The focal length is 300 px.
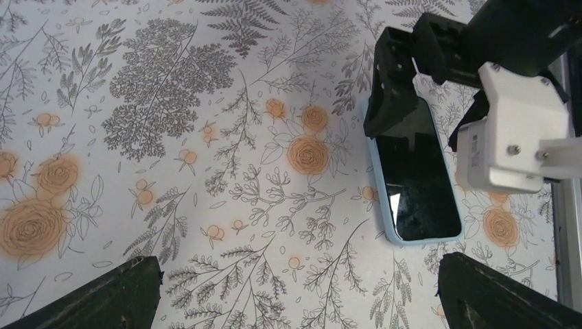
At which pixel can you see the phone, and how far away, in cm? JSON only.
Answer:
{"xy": [420, 186], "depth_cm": 27.6}

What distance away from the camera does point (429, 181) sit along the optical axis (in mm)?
279

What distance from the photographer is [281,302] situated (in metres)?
0.228

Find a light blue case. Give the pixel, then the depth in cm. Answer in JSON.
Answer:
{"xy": [379, 192], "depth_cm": 27.0}

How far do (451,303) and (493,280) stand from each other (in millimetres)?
22

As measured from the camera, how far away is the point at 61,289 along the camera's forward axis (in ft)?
0.670

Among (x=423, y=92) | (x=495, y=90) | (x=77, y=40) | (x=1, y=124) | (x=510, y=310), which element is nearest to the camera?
(x=510, y=310)

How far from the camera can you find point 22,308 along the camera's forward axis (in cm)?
19.6

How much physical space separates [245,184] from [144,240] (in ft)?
0.291

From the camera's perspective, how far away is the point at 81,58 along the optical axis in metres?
0.267

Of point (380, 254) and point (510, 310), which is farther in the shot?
point (380, 254)

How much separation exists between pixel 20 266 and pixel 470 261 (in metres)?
0.271

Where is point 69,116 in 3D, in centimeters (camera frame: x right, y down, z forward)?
(-18.7, -3.9, 24.7)

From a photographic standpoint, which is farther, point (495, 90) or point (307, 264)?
point (307, 264)

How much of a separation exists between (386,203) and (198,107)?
19.1 cm

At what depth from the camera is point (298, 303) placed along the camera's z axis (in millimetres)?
230

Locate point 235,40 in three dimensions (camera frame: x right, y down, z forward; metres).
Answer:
(-0.059, -0.128, 0.307)

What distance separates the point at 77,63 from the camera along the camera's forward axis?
0.869ft

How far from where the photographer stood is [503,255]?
28.0 cm
